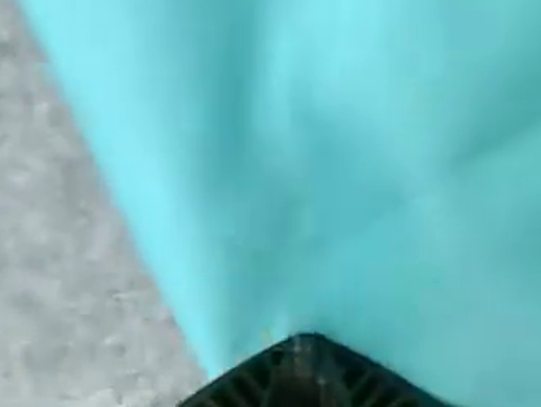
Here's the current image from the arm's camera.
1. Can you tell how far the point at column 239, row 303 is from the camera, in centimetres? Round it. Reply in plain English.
Close to 12 cm.
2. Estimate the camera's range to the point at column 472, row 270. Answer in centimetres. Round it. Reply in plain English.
Around 12 cm.
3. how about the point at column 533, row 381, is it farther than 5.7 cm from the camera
Yes
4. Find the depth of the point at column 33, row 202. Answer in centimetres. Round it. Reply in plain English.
Approximately 13 cm.
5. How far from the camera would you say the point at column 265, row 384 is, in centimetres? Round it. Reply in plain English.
Estimated at 11 cm.
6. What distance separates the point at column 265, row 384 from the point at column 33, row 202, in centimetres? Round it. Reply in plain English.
About 5 cm apart.
